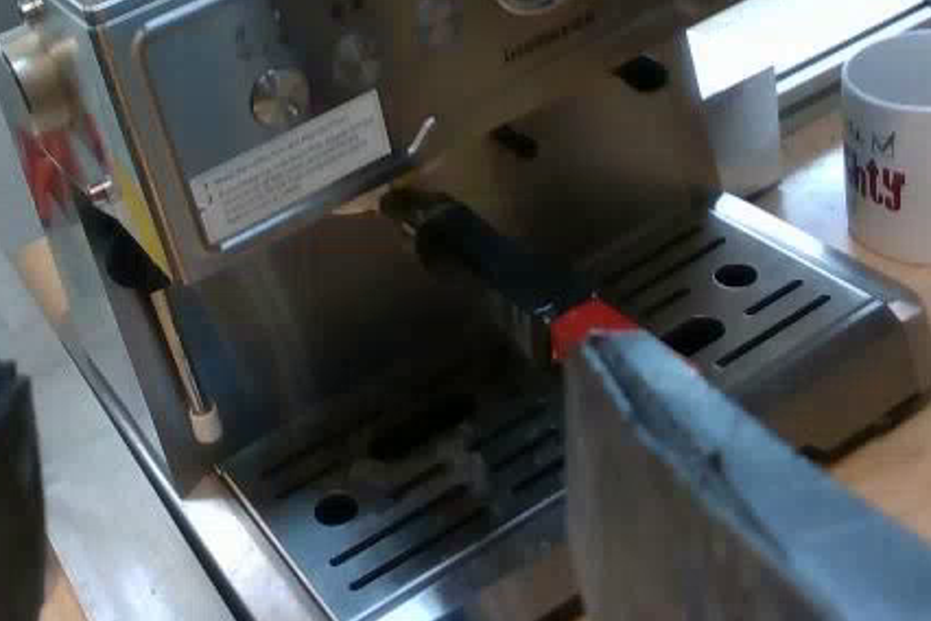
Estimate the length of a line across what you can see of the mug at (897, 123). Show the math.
Real size: about 11.7 cm
Opposite edges: (897, 36), (897, 261)
Size in pixels = 261 - 36 = 225 px
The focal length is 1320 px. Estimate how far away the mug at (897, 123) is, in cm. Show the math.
Depth = focal length * real size / size in pixels = 1320 * 11.7 / 225 = 68.6 cm
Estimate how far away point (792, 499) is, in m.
0.09
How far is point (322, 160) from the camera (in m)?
0.43
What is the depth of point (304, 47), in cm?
41.1
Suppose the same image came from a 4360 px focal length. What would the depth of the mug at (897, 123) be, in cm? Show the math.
Depth = focal length * real size / size in pixels = 4360 * 11.7 / 225 = 226.7 cm
